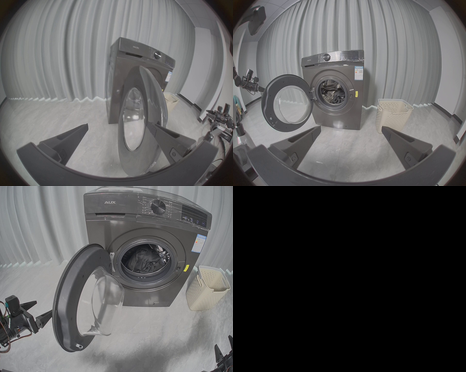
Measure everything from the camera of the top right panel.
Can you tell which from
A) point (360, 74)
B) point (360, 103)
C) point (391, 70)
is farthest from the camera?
point (391, 70)

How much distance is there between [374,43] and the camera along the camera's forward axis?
2.753 feet

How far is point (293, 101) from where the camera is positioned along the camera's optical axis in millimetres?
1344

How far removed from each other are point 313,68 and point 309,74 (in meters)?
0.080

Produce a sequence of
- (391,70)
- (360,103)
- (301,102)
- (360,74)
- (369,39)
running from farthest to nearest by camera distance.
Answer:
(301,102)
(391,70)
(369,39)
(360,103)
(360,74)

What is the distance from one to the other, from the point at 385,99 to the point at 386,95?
424mm

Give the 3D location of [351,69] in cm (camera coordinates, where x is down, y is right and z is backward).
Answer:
(-18.7, 1.3, -49.8)

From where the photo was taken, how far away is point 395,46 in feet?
2.576

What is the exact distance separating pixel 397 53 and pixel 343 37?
90.4 centimetres

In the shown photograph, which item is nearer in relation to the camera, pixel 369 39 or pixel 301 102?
pixel 369 39

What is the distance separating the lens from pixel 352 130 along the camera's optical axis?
2.402 feet

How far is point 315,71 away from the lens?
53.8 centimetres

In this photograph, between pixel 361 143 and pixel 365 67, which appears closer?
pixel 361 143

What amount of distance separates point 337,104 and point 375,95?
29.64 inches

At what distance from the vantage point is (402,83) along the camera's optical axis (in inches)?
38.42

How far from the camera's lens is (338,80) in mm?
549

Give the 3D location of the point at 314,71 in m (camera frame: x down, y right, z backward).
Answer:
(-0.192, -0.319, -0.541)

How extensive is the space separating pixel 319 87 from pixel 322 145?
1.982 ft

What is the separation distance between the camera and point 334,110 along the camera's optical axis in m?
0.658

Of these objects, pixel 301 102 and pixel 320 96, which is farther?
pixel 301 102

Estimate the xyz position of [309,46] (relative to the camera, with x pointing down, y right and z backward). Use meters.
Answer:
(-0.845, -0.724, -0.910)

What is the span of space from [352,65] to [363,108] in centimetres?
90.7

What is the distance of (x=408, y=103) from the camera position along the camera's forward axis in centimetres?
61.1
